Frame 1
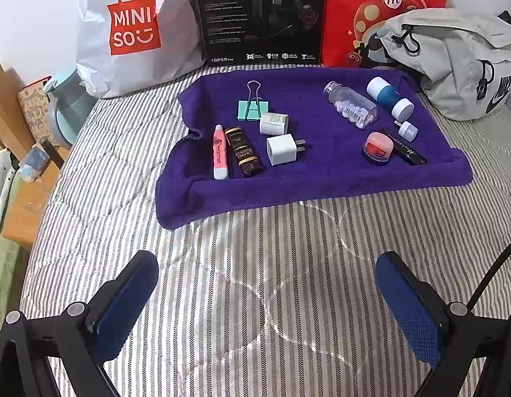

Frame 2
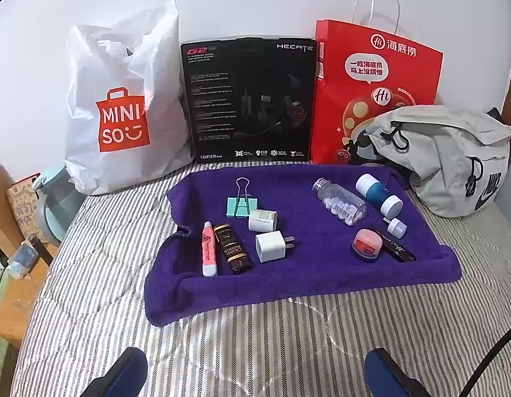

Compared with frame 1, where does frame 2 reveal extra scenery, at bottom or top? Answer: top
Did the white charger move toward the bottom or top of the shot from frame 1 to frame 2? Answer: bottom
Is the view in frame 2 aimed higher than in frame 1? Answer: yes
